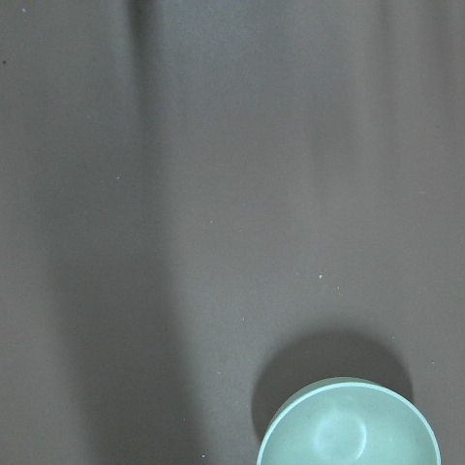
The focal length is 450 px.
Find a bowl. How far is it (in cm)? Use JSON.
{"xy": [339, 420], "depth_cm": 36.8}
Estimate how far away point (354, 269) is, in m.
0.372
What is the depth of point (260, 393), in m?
0.372
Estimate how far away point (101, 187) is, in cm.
35.8
